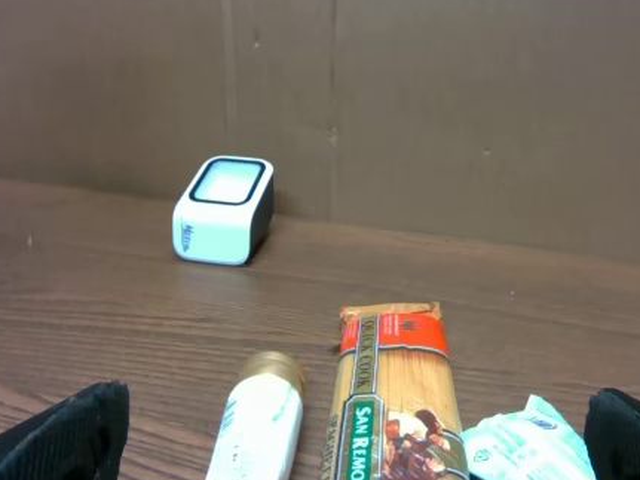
Prompt: How far is the spot at pixel <576, 456> from where the picture was taken? In inches, please.
Response: Estimated at 10.1 inches.

Prompt: For the spot at pixel <275, 437> and the spot at pixel <48, 242>, whose distance to the camera is larger?
Response: It's the spot at pixel <48, 242>.

Prompt: How far is the spot at pixel <412, 23> from where the picture was taken? In inches, please.
Response: The camera is 21.1 inches from the spot at pixel <412, 23>.

